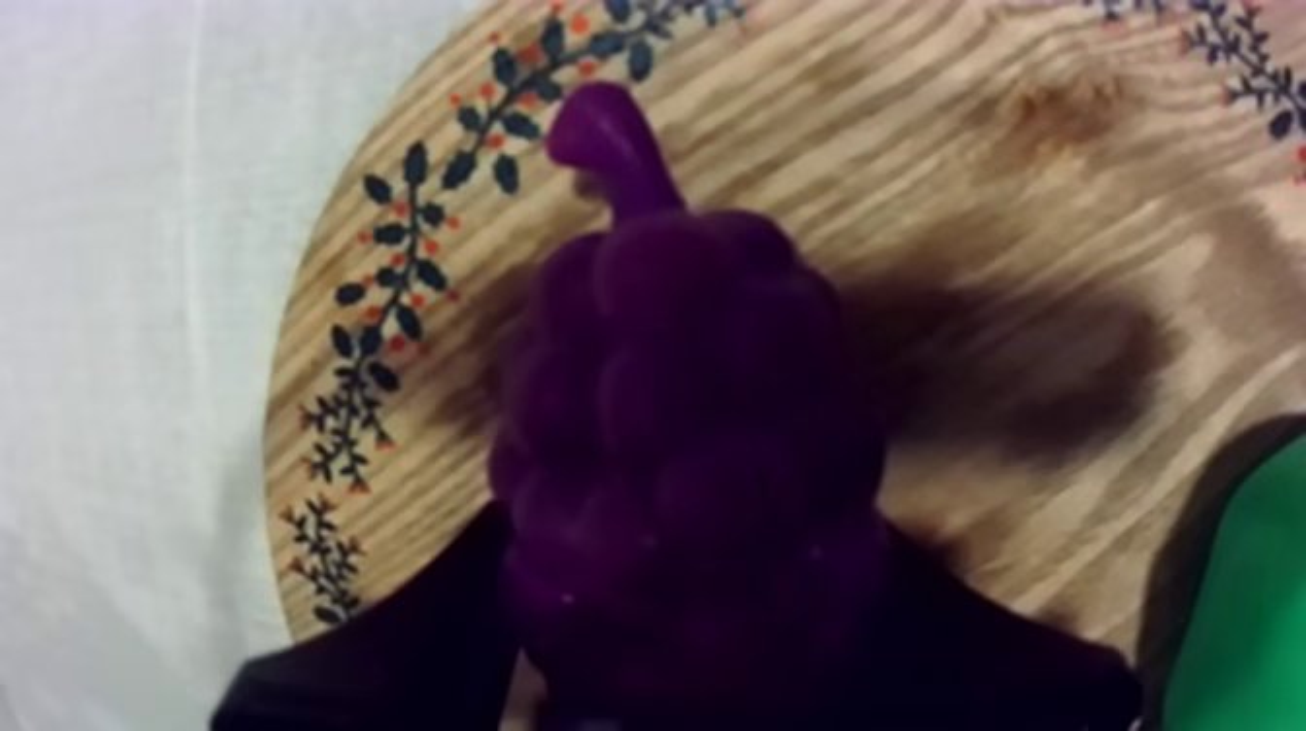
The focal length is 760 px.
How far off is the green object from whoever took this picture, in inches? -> About 4.0in.
